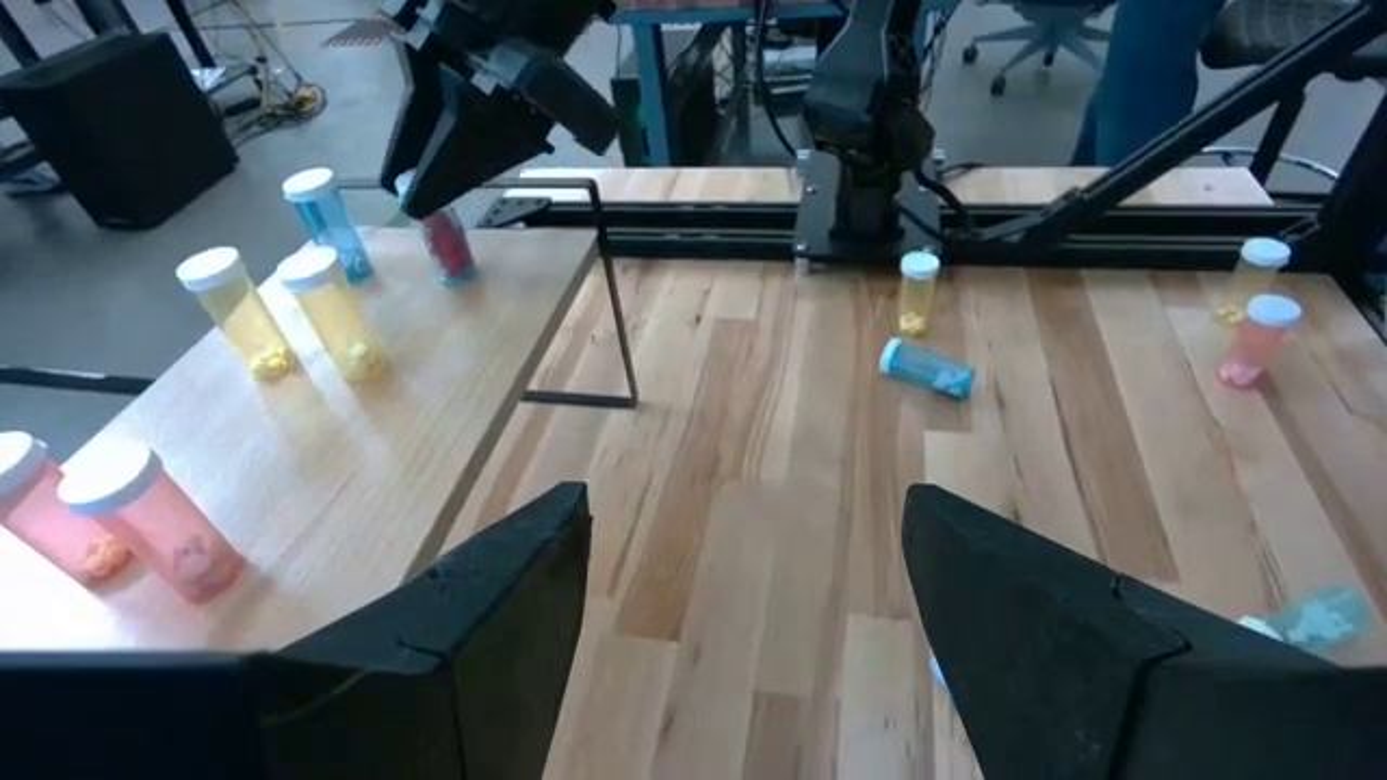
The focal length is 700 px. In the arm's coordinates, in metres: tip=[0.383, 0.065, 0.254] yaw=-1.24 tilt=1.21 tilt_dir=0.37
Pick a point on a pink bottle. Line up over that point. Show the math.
Pink bottle: at (118, 488)
Going straight down, the gripper lands: below the picture
Error right in the picture ≈ -0.205 m
Error up in the picture ≈ 0.078 m
Picture right, in the arm's axes = (cos(yaw), sin(yaw)) = (cos(-1.24), sin(-1.24)) = (0.325, -0.946)
Picture up, in the arm's axes = (-sin(yaw), cos(yaw)) = (0.946, 0.325)
Move = error right × picture right + error up × picture up = -0.205 × (0.325, -0.946) + 0.078 × (0.946, 0.325) = (0.007, 0.219) m
Goal = tip + move = (0.383, 0.065) + (0.007, 0.219) = (0.390, 0.284) m
Length of the move = √(0.007² + 0.219²) = 0.219 m
Lined up before moving (within 0.02 m)? 0.219 ≥ 0.02, so no
